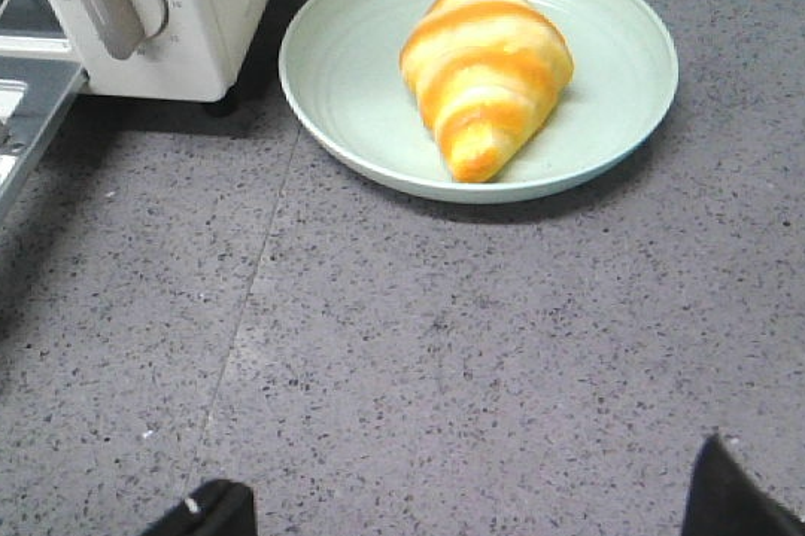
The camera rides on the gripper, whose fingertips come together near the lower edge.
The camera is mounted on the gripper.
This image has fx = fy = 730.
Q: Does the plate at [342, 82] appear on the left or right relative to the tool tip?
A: Left for the plate.
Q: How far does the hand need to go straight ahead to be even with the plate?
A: Estimated 308 mm.
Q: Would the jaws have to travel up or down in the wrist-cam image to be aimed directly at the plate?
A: Nudge it up.
